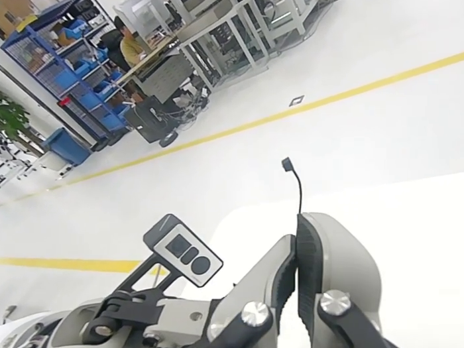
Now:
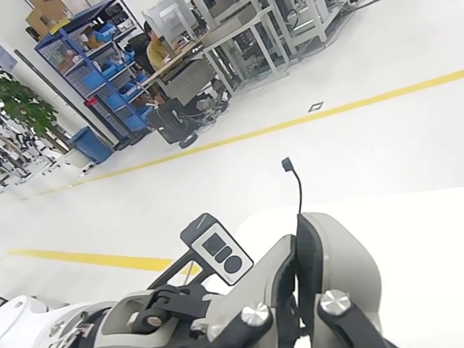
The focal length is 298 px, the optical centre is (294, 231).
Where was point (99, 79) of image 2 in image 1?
[72, 77]
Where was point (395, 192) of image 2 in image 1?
[377, 184]
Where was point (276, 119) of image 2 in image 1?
[257, 114]
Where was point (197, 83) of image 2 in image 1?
[175, 80]
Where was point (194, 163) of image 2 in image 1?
[176, 162]
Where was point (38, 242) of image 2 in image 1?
[16, 250]
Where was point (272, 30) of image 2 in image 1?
[250, 24]
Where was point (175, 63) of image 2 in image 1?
[151, 59]
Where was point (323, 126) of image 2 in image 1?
[304, 120]
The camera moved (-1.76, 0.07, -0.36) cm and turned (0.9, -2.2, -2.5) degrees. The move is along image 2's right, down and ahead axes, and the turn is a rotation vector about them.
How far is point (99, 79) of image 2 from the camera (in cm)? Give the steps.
In image 1: (72, 77)
Lens distortion: small
Corrected for the turn = (72, 77) rotated by (-0.9, 2.2, 2.5) degrees = (97, 78)
Parallax in x = 97 - 99 = -2 px, too small to triangulate
Depth by eye: about 425.9 cm
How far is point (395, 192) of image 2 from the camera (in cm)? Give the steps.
In image 1: (377, 184)
Lens distortion: small
Corrected for the turn = (377, 184) rotated by (-0.9, 2.2, 2.5) degrees = (391, 192)
Parallax in x = 391 - 395 = -4 px, too small to triangulate
Depth by eye: about 144.1 cm
